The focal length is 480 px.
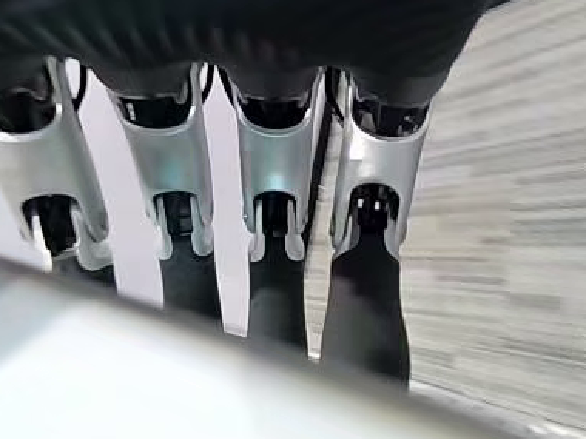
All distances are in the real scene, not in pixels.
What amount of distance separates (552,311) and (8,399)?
0.774 metres

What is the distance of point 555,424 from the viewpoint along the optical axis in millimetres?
660

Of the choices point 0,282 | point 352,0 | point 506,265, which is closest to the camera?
point 352,0

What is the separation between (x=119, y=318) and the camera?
7.1cm

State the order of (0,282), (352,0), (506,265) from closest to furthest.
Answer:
(352,0)
(0,282)
(506,265)

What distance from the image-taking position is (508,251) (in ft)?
2.604

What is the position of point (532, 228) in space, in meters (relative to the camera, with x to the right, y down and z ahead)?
(0.392, 0.016, 0.764)

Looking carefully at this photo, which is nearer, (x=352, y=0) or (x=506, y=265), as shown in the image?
(x=352, y=0)

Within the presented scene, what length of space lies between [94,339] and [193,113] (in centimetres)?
7.5

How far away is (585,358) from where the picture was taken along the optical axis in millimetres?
646

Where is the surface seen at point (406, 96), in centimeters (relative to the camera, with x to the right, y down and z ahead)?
(2.1, -2.2, 8.7)

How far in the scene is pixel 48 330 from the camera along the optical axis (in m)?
0.073

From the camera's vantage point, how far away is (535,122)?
0.808 meters

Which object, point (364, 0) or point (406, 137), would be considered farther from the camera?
point (406, 137)

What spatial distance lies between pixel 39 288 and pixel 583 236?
0.768 meters

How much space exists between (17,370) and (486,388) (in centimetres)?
82.8

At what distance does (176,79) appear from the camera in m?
0.107

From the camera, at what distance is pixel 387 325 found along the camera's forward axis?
0.351ft

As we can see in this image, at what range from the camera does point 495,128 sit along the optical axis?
34.64 inches

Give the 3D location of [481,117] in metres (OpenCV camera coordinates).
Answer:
(0.366, -0.197, 0.915)

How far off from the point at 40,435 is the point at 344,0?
2.53 inches

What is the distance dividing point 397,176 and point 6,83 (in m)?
0.074
